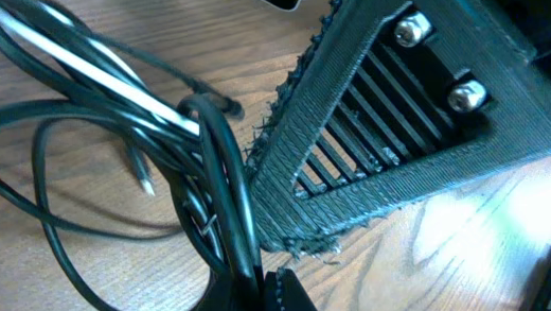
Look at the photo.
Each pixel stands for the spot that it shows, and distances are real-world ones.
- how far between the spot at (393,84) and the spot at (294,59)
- roughly 29.8 centimeters
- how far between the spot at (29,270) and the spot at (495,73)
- roughly 25.1 centimeters
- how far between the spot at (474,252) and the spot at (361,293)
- roughly 18.9 centimeters
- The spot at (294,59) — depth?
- roughly 37.0 centimeters
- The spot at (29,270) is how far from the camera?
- roughly 20.1 centimeters
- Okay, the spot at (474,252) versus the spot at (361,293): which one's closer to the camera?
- the spot at (361,293)
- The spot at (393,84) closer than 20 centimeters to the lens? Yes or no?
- yes
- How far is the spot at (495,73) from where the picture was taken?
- roughly 7.9 centimeters
